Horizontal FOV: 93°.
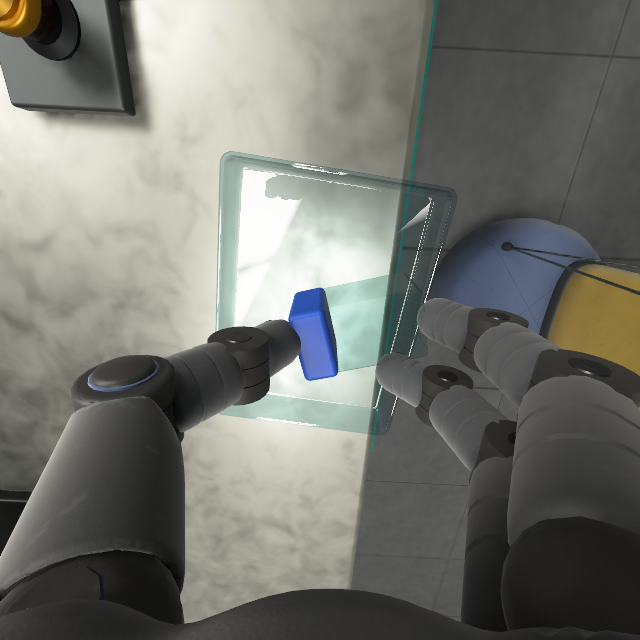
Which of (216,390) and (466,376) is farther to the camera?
(466,376)

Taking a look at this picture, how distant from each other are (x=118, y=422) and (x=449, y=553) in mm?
2341

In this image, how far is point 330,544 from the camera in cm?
59.5

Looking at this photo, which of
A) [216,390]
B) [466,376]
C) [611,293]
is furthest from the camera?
[611,293]

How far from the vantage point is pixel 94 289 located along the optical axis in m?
0.409

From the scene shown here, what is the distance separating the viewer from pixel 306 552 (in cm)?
60.5

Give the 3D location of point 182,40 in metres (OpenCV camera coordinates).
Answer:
(-0.140, -0.285, 0.309)

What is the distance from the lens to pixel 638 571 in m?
0.036

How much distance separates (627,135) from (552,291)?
572 millimetres

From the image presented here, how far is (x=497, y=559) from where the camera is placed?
0.217 ft

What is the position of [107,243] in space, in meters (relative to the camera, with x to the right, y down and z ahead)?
(-0.270, -0.097, 0.386)

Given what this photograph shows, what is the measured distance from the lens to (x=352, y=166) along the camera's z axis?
1.147 ft

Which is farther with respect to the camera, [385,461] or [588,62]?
[385,461]

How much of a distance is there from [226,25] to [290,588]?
3.073 ft

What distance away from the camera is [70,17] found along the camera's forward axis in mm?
281

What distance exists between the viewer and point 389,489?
63.47 inches

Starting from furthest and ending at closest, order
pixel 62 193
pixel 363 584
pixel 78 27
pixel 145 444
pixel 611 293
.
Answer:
pixel 363 584 → pixel 611 293 → pixel 62 193 → pixel 78 27 → pixel 145 444

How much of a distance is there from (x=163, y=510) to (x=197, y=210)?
375 millimetres

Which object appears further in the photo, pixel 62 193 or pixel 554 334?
pixel 554 334

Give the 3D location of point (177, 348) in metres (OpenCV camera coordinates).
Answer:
(-0.207, 0.041, 0.440)

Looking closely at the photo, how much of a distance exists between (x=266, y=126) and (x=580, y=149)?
47.57 inches

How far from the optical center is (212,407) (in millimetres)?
104

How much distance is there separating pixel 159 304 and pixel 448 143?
1.053 metres
